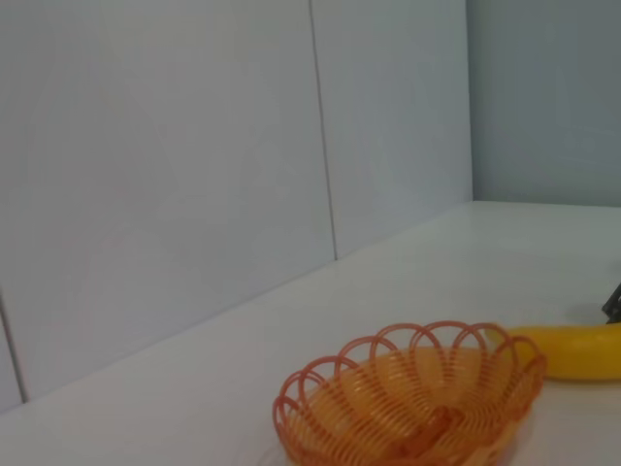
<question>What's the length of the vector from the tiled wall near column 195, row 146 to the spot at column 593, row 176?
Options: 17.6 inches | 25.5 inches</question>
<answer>25.5 inches</answer>
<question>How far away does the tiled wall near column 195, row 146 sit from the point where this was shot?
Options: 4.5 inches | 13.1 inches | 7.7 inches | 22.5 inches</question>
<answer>22.5 inches</answer>
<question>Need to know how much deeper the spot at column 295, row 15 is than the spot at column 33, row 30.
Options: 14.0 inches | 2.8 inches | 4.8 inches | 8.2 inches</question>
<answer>8.2 inches</answer>
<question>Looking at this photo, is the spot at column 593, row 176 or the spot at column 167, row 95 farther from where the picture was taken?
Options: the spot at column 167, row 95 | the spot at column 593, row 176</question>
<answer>the spot at column 593, row 176</answer>
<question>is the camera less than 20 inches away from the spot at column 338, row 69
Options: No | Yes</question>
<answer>No</answer>
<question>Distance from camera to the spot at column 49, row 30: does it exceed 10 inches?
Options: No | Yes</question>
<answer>Yes</answer>
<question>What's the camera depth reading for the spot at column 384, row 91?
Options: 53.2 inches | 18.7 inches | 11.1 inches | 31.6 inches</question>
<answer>31.6 inches</answer>
